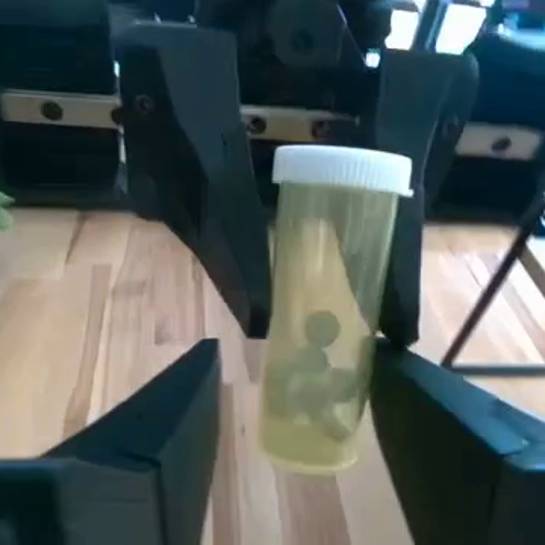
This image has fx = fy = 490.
What's the 3D distance the white cap at pixel (317, 165) to the yellow bottle at pixel (344, 183)?
About 0.6 cm, straight-line.
What's the camera depth reading for the white cap at pixel (317, 165)?
Depth: 8.8 cm.
Okay, and how long is the white cap at pixel (317, 165)?
Maybe 2.5 cm.
